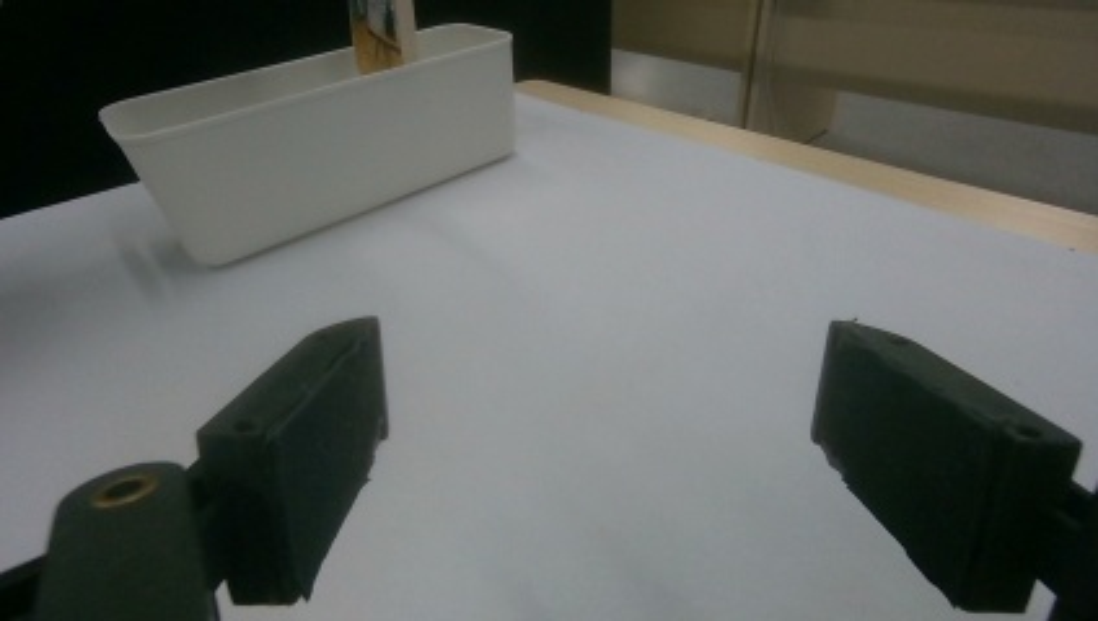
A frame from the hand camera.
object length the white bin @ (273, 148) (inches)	10
